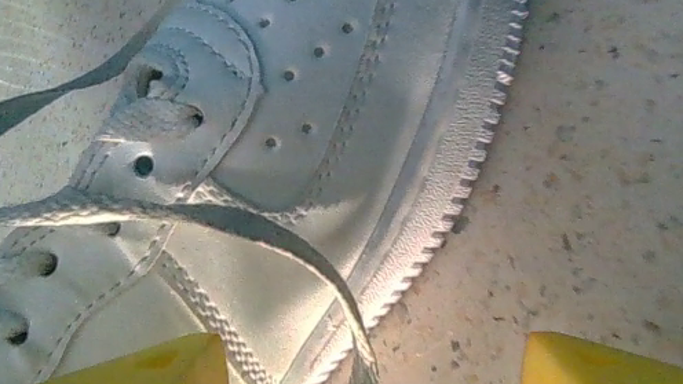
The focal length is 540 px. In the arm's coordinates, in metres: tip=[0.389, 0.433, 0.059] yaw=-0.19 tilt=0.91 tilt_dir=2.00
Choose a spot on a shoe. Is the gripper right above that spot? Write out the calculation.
Shoe: at (276, 174)
Going straight down, the gripper lands at: (486, 340)
Gap right in the picture ≈ -0.018 m
Gap up in the picture ≈ 0.034 m
Picture right, in the arm's axes = (cos(yaw), sin(yaw)) = (cos(-0.19), sin(-0.19)) = (0.982, -0.189)
Picture up, in the arm's axes = (-sin(yaw), cos(yaw)) = (0.189, 0.982)
Move = gap right * picture right + gap up * picture up = -0.018 * (0.982, -0.189) + 0.034 * (0.189, 0.982) = (-0.011, 0.037) m
Target = tip + move = (0.389, 0.433) + (-0.011, 0.037) = (0.378, 0.470) m
Distance to move = sqrt((-0.011)^2 + 0.037^2) = 0.039 m
Lined up (within 0.02 m)? 0.039 >= 0.02, so no
